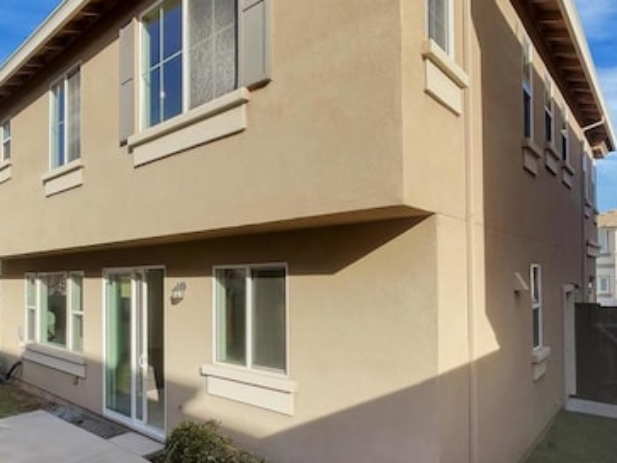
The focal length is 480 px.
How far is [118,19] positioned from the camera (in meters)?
6.78

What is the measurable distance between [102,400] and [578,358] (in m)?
9.61

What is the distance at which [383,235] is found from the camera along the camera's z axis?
14.9ft

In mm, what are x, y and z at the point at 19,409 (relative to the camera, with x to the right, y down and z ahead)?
(-5479, 3362, 8405)

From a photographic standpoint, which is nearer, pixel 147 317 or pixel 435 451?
pixel 435 451

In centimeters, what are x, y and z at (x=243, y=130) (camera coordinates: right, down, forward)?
(-65, -97, 475)

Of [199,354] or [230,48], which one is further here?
[199,354]

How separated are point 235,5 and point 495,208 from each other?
371 cm

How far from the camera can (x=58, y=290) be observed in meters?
9.30

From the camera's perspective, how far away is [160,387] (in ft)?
23.3

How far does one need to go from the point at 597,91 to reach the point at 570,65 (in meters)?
1.68

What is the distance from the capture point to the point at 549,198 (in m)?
8.72

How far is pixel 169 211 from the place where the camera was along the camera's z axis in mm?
5526

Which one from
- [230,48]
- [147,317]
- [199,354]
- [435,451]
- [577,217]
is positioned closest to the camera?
[435,451]

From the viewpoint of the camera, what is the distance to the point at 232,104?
4.83m

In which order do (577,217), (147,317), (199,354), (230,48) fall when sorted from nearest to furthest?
(230,48) < (199,354) < (147,317) < (577,217)

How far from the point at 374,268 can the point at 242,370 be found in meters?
2.15

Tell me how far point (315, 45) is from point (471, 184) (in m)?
2.12

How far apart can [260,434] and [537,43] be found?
295 inches

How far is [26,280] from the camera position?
10.2 meters

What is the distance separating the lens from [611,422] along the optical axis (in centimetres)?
858

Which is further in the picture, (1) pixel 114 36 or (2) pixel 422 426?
(1) pixel 114 36

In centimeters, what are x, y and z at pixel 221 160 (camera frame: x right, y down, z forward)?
(-91, -71, 492)
